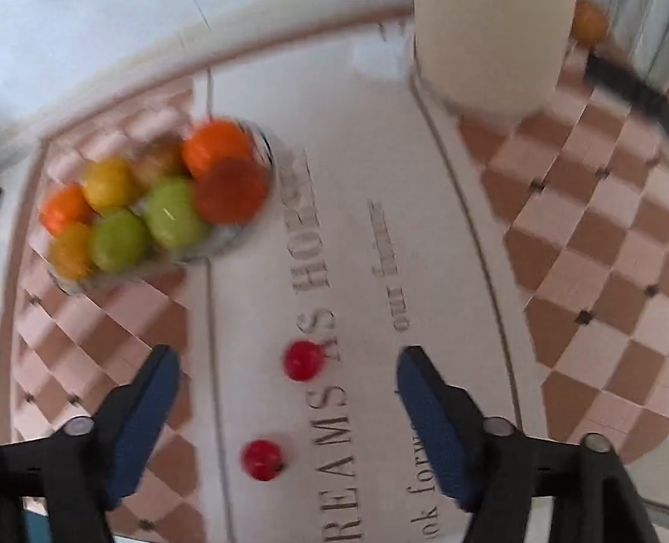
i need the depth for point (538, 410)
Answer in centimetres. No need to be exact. 23
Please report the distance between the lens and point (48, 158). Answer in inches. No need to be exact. 17
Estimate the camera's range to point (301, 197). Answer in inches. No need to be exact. 13
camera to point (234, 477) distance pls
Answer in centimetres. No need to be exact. 25
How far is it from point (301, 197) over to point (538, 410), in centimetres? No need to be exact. 26
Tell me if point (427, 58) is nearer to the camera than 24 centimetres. No
